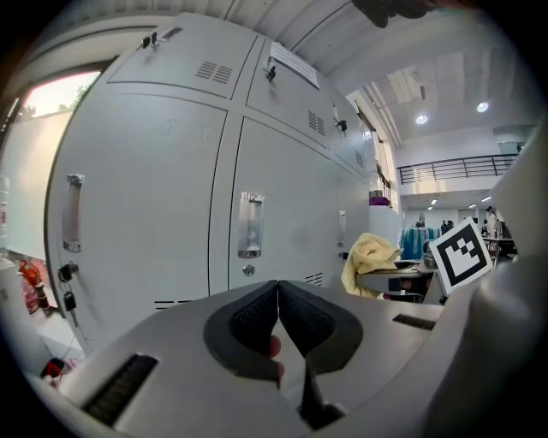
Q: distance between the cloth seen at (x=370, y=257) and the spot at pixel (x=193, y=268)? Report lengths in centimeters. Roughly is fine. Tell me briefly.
The distance is about 26 cm.
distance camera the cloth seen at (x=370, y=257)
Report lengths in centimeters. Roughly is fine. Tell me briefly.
It's 17 cm away.
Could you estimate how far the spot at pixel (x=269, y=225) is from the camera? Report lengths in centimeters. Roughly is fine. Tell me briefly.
Approximately 23 cm.
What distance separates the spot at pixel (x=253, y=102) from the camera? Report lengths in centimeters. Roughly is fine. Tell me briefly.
The camera is 21 cm from the spot at pixel (x=253, y=102).
